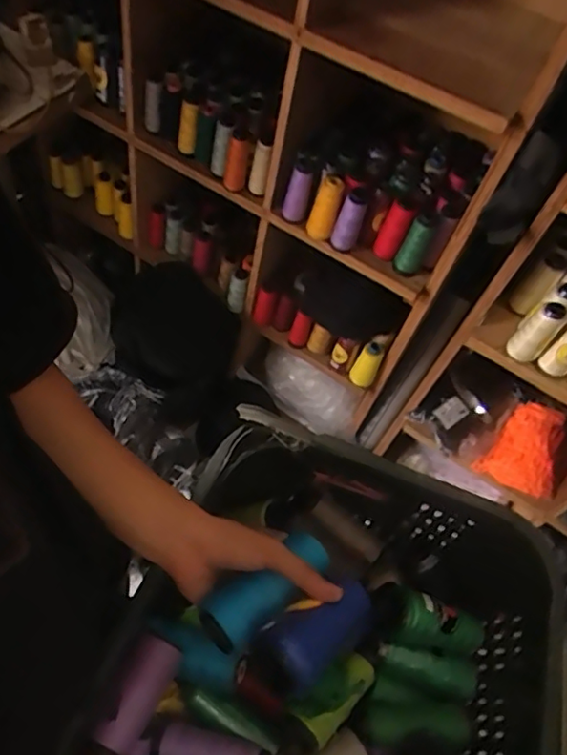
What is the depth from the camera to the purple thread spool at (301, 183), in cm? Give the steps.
Edges: (308, 153), (290, 223)
Actual size across the view ≈ 13.2 cm
Apparent size = √((308 − 290)² + (223 − 153)²) = 72 px
Focal length ≈ 580 px
Distance from the camera = focal length × actual size ÷ apparent size = 580 × 13.2 ÷ 72 = 106.3 cm
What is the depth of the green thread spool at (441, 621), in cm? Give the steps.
Edges: (390, 615), (484, 633)
Actual size across the view ≈ 10.7 cm
Apparent size = √((484 − 390)² + (633 − 615)²) = 96 px
Distance from the camera = focal length × actual size ÷ apparent size = 580 × 10.7 ÷ 96 = 64.6 cm
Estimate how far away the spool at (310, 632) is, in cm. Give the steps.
Edges: (262, 682), (362, 585)
Actual size across the view ≈ 10.6 cm
Apparent size = √((362 − 262)² + (682 − 585)²) = 139 px
Distance from the camera = focal length × actual size ÷ apparent size = 580 × 10.6 ÷ 139 = 44.2 cm
